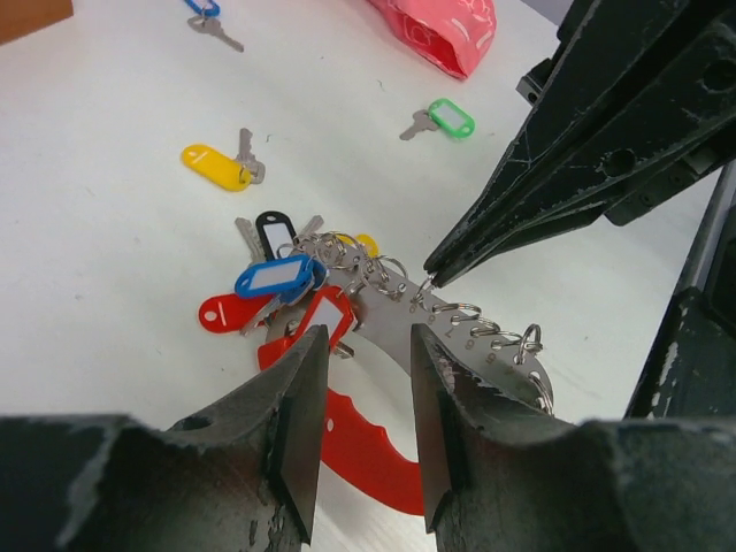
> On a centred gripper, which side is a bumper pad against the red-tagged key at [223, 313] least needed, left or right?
right
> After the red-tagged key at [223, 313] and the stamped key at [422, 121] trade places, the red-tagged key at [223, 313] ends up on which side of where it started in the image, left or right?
right
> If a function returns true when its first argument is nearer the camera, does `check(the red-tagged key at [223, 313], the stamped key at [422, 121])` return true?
yes
